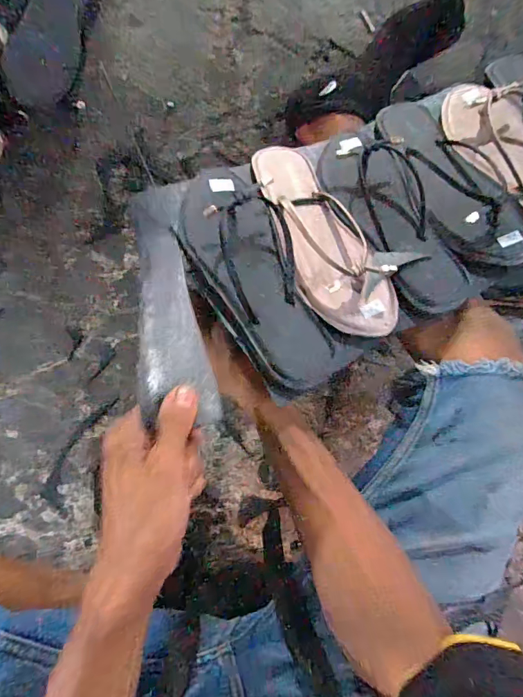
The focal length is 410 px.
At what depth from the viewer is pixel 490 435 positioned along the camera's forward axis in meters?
0.368

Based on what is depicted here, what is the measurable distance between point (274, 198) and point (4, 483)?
0.530 meters

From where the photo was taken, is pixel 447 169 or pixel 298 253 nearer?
pixel 298 253

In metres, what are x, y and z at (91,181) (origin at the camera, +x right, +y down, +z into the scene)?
(-0.235, -0.232, 0.581)

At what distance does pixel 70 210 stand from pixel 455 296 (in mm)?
507

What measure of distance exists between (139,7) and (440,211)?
1.672ft

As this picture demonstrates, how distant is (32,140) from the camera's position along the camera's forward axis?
548mm

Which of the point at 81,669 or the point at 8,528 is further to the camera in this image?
the point at 8,528

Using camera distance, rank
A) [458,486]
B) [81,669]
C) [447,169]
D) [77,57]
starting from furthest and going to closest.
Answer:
1. [77,57]
2. [447,169]
3. [458,486]
4. [81,669]

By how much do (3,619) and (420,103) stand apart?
0.668 meters

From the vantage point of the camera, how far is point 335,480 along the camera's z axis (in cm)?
36.7

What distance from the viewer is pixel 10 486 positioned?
585 mm

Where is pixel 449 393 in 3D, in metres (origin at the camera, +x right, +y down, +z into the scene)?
(0.181, 0.044, 0.390)

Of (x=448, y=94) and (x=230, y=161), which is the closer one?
(x=448, y=94)

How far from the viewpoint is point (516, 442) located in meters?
0.365

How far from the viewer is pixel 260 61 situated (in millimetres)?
582

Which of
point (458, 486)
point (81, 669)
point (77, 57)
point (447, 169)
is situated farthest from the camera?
point (77, 57)

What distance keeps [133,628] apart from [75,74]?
65.0cm

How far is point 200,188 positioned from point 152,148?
0.216 meters

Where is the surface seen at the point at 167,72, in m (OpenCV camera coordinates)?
(-0.133, -0.391, 0.588)

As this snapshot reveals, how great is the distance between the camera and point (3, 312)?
58.8 cm

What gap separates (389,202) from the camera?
1.442 ft

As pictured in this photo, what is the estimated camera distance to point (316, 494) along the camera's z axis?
352 mm
